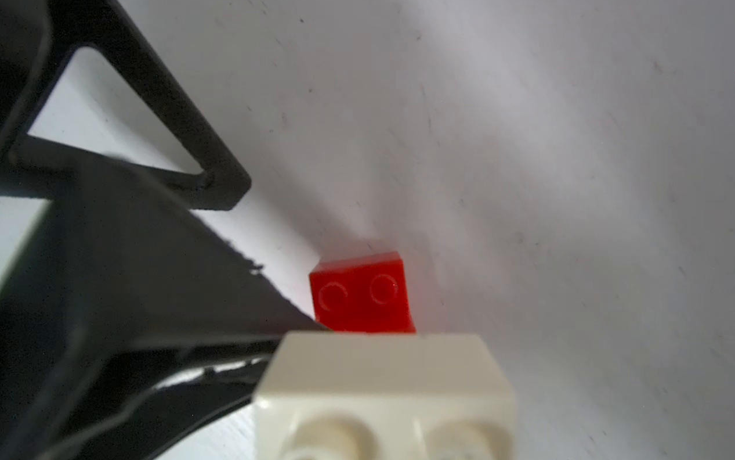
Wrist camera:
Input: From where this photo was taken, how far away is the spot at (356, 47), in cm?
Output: Close to 14.3 cm.
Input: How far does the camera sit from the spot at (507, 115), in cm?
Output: 14.5 cm from the camera.
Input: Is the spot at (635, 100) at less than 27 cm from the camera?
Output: yes
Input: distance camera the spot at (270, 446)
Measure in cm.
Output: The camera is 5.4 cm from the spot at (270, 446).
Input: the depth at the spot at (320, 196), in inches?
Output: The camera is 5.7 in from the spot at (320, 196).
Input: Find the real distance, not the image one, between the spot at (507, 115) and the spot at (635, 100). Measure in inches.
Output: Somewhere around 1.9 in.
